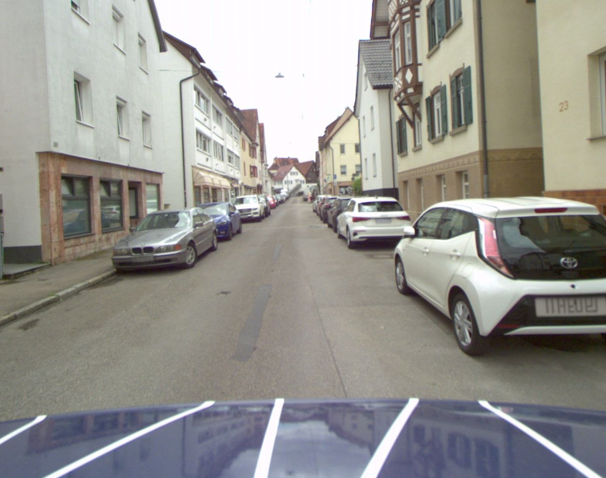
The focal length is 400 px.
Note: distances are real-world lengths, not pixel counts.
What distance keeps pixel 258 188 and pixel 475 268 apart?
57.5m

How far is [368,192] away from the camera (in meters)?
28.2

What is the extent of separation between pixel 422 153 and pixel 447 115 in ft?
10.0

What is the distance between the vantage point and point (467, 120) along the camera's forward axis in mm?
11653

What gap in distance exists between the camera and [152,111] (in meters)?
16.5

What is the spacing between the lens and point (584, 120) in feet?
23.1

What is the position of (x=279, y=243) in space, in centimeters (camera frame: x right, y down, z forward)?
(-87, 12, 1395)

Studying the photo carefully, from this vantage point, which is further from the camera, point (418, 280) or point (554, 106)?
point (554, 106)

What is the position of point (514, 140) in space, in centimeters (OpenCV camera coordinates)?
(579, -273, 1110)

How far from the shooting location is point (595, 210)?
7.00 m

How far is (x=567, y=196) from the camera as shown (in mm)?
7745

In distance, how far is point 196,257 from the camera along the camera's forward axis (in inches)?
375

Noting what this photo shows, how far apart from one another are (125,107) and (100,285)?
8.42 m

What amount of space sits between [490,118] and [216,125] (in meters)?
22.2

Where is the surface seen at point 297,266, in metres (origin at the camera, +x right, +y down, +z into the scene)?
(-0.15, 0.62, 9.56)

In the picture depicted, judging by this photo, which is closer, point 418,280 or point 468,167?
point 418,280

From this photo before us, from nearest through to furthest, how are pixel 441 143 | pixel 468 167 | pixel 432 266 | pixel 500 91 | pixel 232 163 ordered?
1. pixel 432 266
2. pixel 500 91
3. pixel 468 167
4. pixel 441 143
5. pixel 232 163

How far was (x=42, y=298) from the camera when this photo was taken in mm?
7237

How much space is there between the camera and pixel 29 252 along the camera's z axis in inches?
377

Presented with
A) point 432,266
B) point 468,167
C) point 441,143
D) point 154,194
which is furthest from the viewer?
point 154,194

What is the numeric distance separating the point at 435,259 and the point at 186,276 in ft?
19.8

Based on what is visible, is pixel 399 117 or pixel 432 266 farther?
pixel 399 117

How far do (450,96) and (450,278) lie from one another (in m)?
10.6
